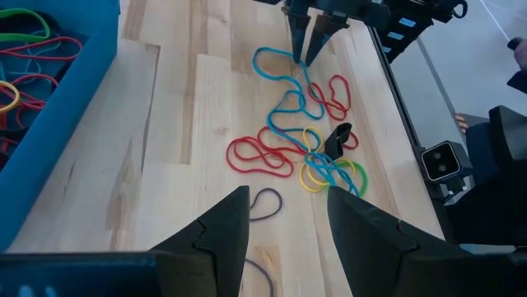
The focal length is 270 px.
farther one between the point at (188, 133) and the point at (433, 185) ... The point at (433, 185)
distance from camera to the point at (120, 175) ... 24.1 centimetres
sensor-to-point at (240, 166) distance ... 28.7 centimetres
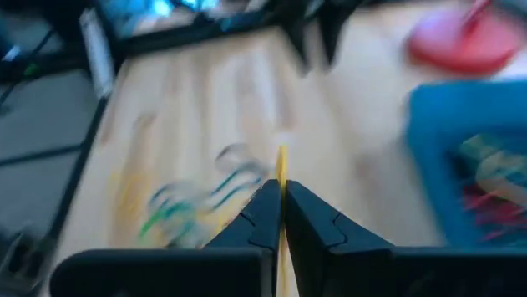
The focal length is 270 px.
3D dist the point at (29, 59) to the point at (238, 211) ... 59.2 centimetres
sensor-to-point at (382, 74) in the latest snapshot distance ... 43.1 centimetres
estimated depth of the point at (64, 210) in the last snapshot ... 34.9 centimetres
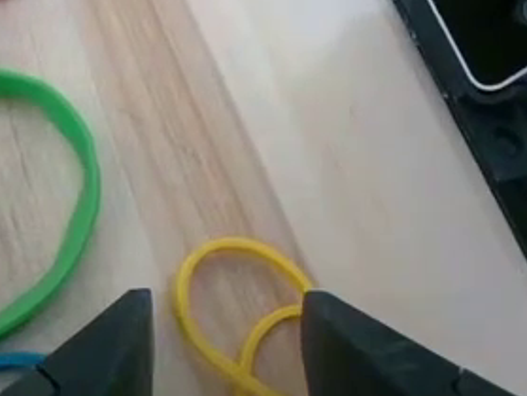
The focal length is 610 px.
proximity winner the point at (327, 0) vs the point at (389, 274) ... The point at (389, 274)
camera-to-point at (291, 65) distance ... 15.0 centimetres
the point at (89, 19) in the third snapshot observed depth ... 12.6 centimetres
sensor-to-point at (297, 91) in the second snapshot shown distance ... 43.2 centimetres
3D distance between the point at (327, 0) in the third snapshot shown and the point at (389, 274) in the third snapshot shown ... 7.4 centimetres
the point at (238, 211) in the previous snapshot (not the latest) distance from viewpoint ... 31.7 centimetres
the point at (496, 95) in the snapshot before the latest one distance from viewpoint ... 31.3 centimetres
